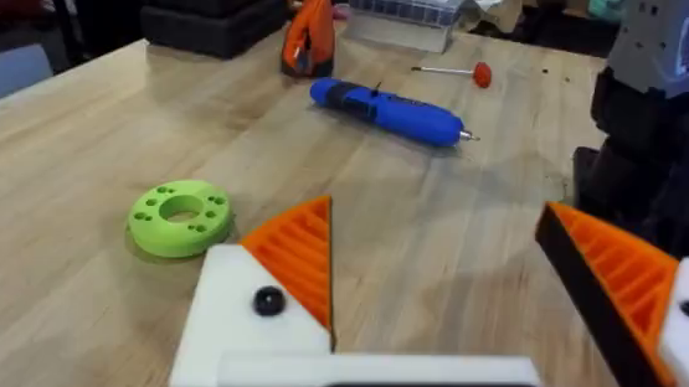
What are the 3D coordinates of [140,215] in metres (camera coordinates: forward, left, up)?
(0.392, 0.180, -0.019)

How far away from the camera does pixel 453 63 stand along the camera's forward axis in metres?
0.79

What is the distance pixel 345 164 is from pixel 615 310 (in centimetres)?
37.5

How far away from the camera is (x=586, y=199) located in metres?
0.47

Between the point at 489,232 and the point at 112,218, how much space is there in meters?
0.36

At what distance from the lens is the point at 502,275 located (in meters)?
0.40

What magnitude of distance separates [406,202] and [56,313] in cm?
32.0

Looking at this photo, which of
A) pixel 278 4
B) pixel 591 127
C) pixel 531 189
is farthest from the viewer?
pixel 278 4

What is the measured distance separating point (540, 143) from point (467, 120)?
9.7 cm

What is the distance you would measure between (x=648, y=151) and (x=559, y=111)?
292mm

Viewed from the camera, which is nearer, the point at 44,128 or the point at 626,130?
the point at 626,130

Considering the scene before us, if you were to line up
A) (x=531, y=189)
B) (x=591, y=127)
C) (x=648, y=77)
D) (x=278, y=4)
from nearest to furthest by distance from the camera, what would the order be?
1. (x=648, y=77)
2. (x=531, y=189)
3. (x=591, y=127)
4. (x=278, y=4)

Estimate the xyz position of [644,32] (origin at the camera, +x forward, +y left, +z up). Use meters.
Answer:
(0.348, -0.225, 0.120)

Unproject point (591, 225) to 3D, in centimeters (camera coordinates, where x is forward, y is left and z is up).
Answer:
(17.6, -9.4, -1.2)

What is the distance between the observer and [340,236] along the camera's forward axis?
41.8 centimetres

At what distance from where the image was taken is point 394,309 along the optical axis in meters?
0.36

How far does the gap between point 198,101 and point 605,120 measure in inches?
18.77

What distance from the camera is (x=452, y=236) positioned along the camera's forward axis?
43.1 cm

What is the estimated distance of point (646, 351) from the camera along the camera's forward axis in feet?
0.45

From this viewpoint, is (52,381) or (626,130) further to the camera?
(626,130)

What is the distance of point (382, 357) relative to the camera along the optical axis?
0.10 meters

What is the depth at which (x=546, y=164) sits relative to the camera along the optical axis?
0.55 meters
